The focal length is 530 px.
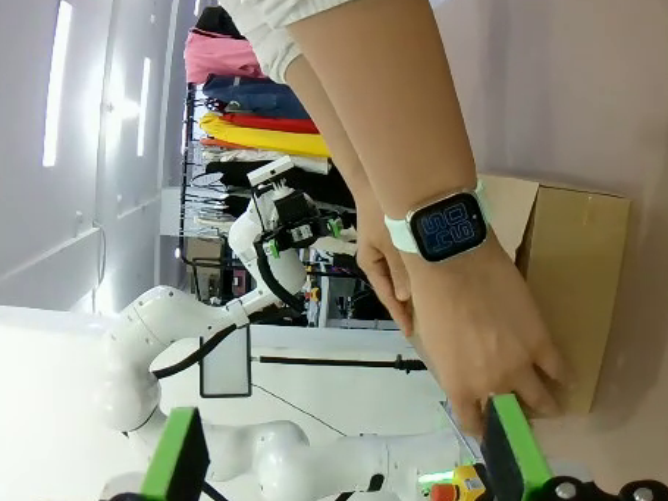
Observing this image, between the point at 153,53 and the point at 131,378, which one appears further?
the point at 153,53

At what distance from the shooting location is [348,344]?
6.886 ft

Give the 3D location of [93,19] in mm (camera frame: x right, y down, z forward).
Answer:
(-1822, -1752, 3482)

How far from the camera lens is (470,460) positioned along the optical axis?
0.92 m

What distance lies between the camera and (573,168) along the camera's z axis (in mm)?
447

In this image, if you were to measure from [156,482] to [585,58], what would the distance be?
1.541 ft

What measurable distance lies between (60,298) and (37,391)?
1.74 metres

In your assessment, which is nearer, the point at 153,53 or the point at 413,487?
the point at 413,487

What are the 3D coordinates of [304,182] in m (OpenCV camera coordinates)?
(-0.110, -0.254, 1.985)

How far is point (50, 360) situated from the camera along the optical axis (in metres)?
1.85

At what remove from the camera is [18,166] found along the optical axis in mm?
2642

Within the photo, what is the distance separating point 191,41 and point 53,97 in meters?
1.61

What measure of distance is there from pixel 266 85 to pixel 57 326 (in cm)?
126.3

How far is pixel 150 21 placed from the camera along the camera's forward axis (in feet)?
16.34

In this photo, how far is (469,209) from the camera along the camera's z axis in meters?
0.33

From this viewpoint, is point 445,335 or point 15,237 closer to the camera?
point 445,335

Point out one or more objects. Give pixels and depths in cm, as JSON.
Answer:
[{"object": "box", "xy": [574, 293], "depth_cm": 37.1}]

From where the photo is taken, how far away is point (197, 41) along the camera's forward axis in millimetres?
1972
